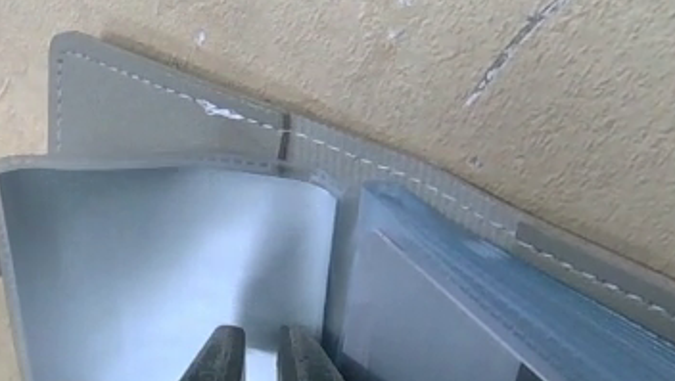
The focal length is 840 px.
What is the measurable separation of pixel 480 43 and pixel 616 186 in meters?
0.026

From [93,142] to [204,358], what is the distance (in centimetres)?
7.1

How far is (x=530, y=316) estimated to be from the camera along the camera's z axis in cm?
10.6

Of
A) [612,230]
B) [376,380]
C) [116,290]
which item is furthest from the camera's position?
[116,290]

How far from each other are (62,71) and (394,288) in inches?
3.66

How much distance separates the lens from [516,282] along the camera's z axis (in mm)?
112

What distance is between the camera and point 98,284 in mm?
152

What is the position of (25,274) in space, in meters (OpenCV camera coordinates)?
(-0.055, 0.015, 0.141)

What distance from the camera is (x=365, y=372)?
135mm

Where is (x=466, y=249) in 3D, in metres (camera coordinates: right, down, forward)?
(0.018, 0.008, 0.118)

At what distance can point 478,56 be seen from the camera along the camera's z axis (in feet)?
0.380

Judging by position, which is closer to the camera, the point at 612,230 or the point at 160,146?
the point at 612,230

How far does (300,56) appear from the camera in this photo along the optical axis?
0.135 m

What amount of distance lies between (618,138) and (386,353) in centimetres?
4.7

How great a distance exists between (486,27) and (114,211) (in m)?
0.073

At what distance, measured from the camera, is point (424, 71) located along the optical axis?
0.121 m

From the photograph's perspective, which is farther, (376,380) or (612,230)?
(376,380)

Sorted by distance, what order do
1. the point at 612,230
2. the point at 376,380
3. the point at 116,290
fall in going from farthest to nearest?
the point at 116,290
the point at 376,380
the point at 612,230

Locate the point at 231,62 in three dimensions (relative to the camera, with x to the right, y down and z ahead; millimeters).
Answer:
(-19, -22, 145)

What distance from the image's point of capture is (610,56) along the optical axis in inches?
4.12

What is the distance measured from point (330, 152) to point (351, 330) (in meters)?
0.029

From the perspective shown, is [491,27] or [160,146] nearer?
[491,27]

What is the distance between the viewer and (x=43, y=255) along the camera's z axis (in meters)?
0.142
